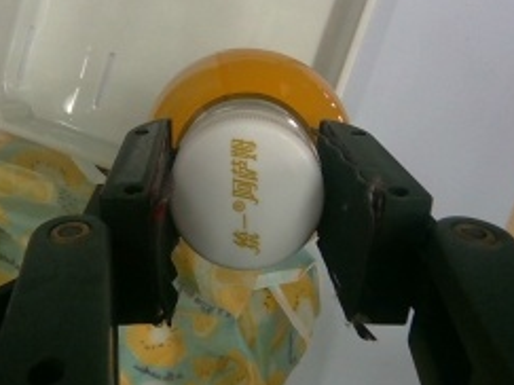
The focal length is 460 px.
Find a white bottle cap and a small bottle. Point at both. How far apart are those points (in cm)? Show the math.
White bottle cap: pixel (248, 193), depth ≈ 9.3 cm
Small bottle: pixel (250, 229), depth ≈ 9.4 cm
Gap across the image ≈ 0.8 cm
Depth gap = 9.4 - 9.3 = 0.1 cm
Straight-line distance = √(gap across the image² + depth gap²) = √(0.8² + 0.1²) = 0.8 cm
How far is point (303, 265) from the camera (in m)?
0.267
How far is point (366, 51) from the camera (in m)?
0.271
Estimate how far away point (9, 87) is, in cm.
28.9
